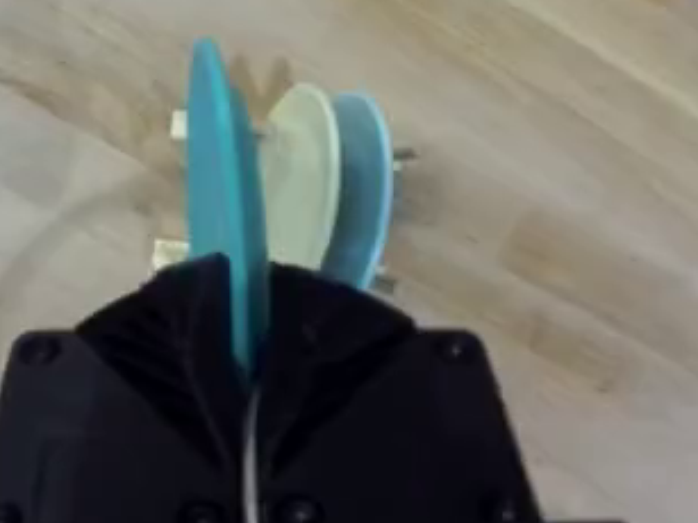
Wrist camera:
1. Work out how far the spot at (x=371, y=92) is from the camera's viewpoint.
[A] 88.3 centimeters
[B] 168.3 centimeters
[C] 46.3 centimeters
C
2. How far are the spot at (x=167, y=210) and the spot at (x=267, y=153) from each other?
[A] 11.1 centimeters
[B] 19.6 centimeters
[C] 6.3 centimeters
C
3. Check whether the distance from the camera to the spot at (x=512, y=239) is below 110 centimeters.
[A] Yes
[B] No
A
